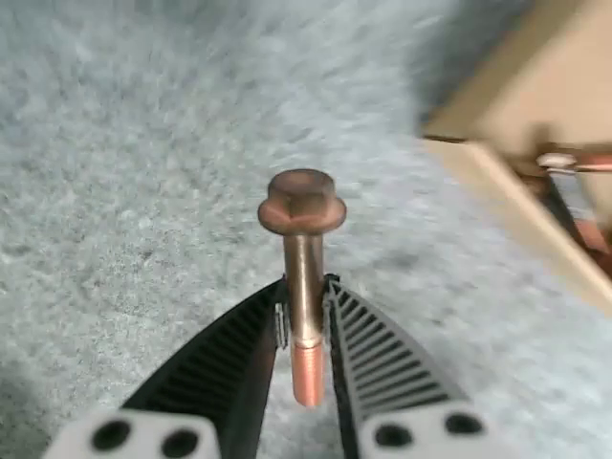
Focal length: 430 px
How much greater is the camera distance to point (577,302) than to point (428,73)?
5.3 cm
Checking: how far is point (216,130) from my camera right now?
21.4 cm
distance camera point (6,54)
19.1 cm
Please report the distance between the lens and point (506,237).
25.5 cm
